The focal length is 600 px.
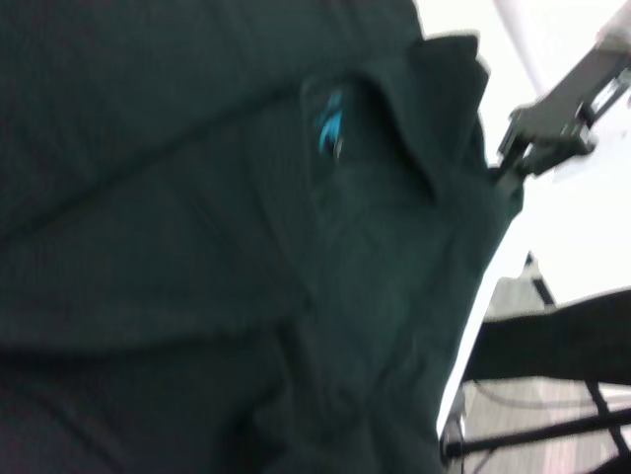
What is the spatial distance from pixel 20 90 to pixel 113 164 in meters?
0.04

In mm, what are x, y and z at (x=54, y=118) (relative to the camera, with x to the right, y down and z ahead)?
(-87, -42, 207)

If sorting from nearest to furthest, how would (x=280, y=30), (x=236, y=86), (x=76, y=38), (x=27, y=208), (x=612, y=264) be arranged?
1. (x=27, y=208)
2. (x=76, y=38)
3. (x=236, y=86)
4. (x=280, y=30)
5. (x=612, y=264)

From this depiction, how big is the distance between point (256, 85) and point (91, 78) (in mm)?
99

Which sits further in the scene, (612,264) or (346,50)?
(612,264)

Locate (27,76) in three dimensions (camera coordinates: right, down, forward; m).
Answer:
(-0.094, -0.055, 0.203)

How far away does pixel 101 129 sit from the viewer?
220 mm

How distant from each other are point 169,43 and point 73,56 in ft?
0.17

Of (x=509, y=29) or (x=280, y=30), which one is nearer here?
(x=280, y=30)

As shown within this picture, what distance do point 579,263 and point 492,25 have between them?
15.95 inches

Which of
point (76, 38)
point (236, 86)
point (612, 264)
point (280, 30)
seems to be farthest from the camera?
point (612, 264)

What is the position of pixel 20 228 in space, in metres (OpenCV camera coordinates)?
(-0.089, -0.004, 0.187)

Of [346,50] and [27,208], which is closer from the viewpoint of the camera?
[27,208]

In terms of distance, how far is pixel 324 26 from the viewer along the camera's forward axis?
0.38 meters

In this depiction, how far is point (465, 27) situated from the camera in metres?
0.64

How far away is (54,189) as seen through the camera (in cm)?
19.9

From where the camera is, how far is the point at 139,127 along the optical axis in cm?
23.4

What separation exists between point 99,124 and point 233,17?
11.9cm

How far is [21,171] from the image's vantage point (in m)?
0.19

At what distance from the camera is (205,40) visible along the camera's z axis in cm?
28.3

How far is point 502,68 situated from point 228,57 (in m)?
0.50

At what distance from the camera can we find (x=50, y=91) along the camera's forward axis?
0.21 metres

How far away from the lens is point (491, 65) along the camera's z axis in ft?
2.22
